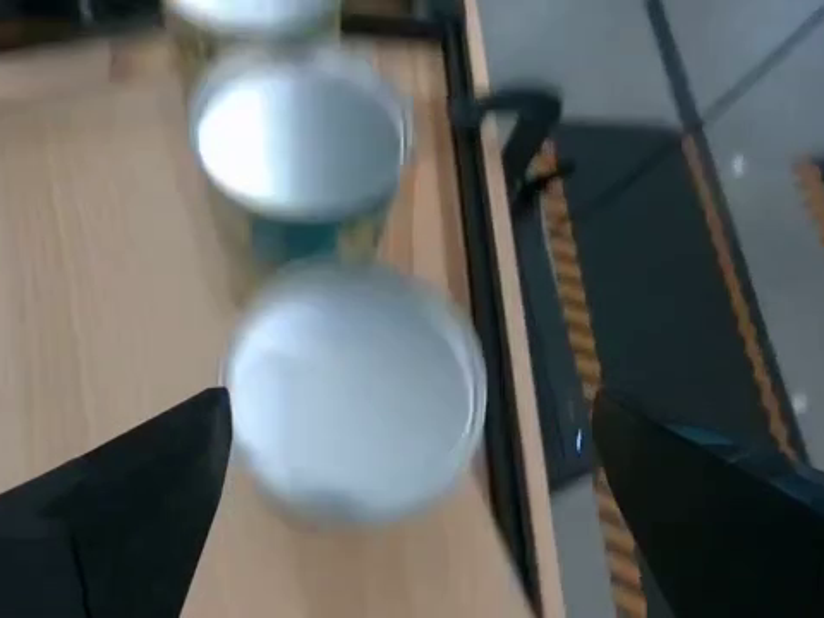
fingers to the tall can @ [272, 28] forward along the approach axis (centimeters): 10.9
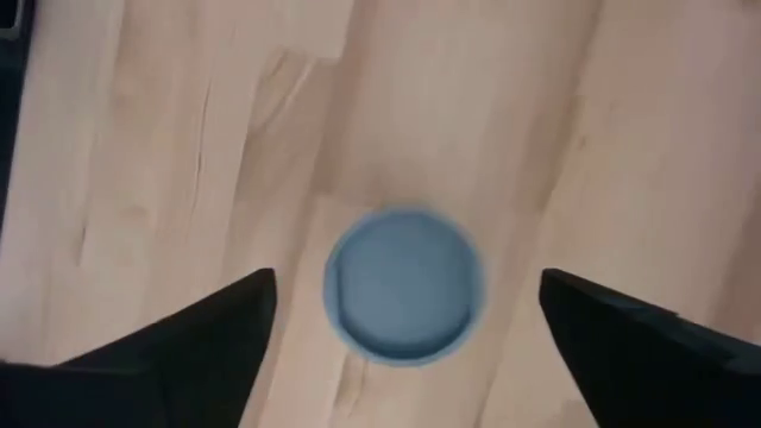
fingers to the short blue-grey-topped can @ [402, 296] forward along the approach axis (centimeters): 4.1
